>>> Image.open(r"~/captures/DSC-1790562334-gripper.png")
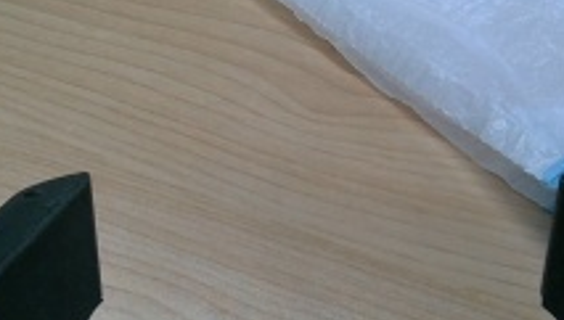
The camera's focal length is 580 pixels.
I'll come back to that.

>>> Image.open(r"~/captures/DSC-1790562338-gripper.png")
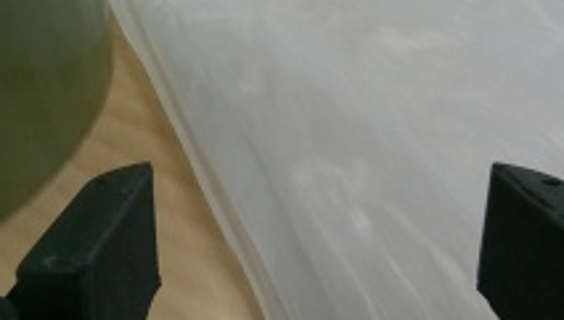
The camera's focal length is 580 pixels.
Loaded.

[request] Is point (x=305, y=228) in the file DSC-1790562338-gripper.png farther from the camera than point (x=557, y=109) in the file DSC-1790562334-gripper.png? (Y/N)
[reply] N
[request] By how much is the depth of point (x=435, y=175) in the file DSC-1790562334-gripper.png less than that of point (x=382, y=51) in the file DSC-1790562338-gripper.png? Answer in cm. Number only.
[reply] 2.6
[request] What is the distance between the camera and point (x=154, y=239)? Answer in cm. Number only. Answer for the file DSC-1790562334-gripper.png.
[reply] 15.6
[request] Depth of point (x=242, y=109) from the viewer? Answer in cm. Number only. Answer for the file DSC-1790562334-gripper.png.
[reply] 19.3
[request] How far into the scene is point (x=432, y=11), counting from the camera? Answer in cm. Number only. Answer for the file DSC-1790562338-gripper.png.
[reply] 21.0
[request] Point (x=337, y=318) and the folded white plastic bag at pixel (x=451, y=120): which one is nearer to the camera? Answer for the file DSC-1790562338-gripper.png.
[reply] point (x=337, y=318)
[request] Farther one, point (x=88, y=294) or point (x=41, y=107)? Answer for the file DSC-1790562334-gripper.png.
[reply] point (x=41, y=107)
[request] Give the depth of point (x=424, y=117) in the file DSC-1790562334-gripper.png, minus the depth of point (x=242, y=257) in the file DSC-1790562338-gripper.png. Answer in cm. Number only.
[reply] 3.9
